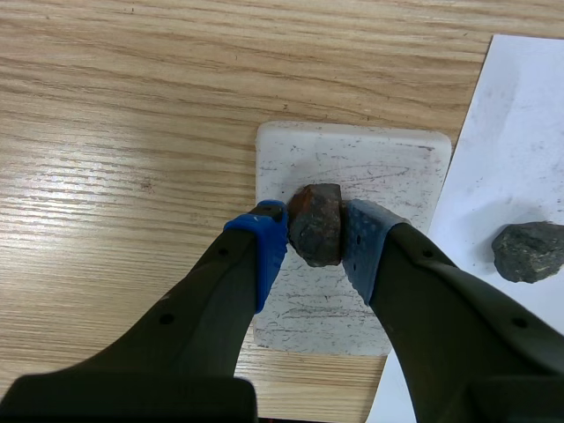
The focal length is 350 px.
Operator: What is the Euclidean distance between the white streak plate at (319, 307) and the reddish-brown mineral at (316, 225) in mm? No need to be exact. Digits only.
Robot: 35
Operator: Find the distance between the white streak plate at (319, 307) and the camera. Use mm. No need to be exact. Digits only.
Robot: 139
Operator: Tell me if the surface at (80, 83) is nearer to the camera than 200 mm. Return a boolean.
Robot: true
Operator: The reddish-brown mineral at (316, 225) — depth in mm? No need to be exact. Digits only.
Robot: 128
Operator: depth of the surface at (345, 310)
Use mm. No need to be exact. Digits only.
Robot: 139
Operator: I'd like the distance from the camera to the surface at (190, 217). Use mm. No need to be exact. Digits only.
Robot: 132
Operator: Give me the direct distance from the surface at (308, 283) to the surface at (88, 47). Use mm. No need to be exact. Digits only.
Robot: 107
